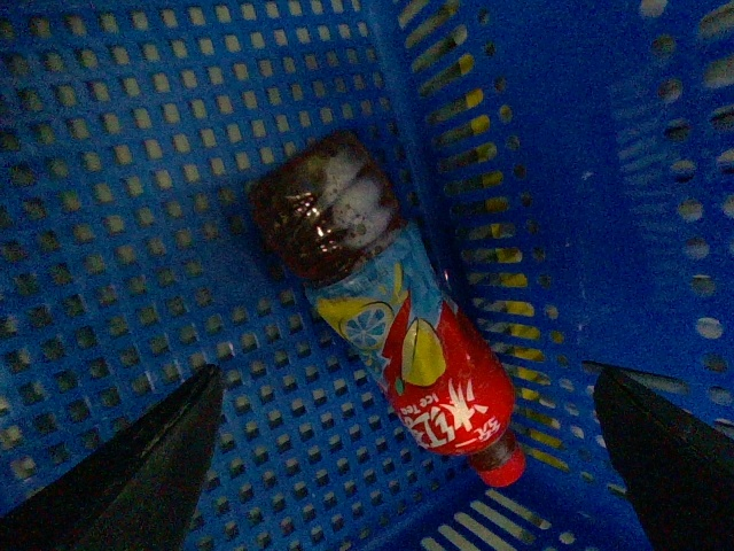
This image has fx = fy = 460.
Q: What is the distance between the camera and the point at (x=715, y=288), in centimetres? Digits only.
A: 16.4
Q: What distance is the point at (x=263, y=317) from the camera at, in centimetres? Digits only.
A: 24.2
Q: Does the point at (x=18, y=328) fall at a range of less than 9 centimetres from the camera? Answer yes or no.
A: No.
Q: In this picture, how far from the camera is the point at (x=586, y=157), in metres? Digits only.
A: 0.189
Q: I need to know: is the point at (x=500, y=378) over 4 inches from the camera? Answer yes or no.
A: Yes.
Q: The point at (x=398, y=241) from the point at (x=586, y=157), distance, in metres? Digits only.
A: 0.087
